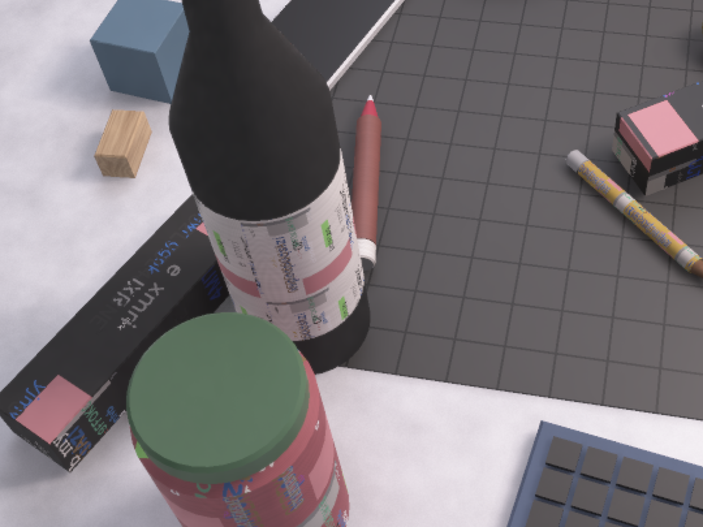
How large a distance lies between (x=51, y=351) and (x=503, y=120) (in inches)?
12.87

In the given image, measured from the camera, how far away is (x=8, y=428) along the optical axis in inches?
25.33

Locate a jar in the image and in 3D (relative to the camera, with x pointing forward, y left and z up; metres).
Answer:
(240, 448), at (0.458, 0.046, -0.077)

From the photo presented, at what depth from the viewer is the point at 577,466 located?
0.575 metres

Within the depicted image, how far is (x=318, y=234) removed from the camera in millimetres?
540

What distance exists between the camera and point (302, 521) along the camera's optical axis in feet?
1.696

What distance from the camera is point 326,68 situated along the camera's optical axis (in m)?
0.769

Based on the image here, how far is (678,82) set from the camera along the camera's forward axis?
0.737 meters

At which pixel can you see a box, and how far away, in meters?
(112, 341), 0.622 meters

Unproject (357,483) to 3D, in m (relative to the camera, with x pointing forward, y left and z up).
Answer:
(0.599, -0.003, -0.120)

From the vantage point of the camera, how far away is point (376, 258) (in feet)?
2.234

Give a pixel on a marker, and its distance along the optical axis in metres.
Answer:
(366, 182), 0.695 metres

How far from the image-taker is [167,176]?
0.741 m

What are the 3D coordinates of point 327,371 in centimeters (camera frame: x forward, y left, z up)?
(64.1, 1.4, -6.3)

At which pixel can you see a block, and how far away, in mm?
[142, 46], 742 mm

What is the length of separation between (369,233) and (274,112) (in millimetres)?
207
